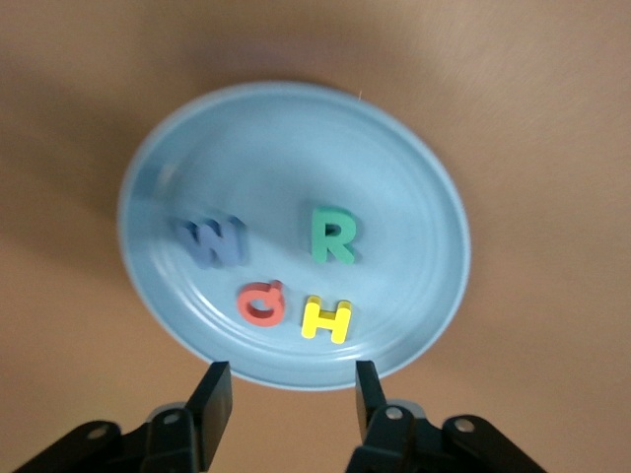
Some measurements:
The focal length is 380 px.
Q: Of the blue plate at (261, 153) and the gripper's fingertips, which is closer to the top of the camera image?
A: The blue plate at (261, 153) is closer to the top edge than the gripper's fingertips.
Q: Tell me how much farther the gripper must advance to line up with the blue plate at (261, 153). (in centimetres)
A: 6 centimetres along the approach axis.
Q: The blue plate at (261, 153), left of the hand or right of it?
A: My answer: left.
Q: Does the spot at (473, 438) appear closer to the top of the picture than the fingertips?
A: No.
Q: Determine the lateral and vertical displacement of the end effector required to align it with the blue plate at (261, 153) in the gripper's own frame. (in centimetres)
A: It's 2 centimetres left and 10 centimetres up.
